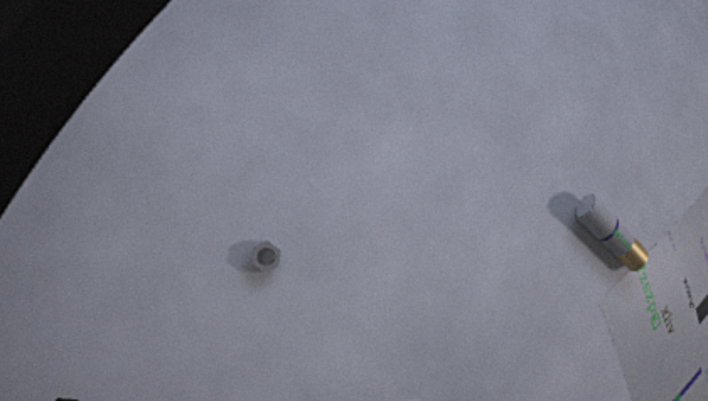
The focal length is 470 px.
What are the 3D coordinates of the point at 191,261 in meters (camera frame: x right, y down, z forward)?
(-0.095, 0.035, 0.262)

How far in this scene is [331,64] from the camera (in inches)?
11.53

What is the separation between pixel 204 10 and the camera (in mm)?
279

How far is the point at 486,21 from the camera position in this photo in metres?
0.322

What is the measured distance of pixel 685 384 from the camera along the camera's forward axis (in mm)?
343

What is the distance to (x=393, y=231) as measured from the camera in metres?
0.291

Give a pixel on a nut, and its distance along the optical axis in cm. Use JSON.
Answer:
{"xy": [267, 267], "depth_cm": 26.3}

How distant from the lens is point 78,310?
0.244 m

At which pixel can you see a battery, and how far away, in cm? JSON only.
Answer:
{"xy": [611, 231], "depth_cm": 30.7}

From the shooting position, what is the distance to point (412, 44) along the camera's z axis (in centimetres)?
30.7

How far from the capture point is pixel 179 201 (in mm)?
264
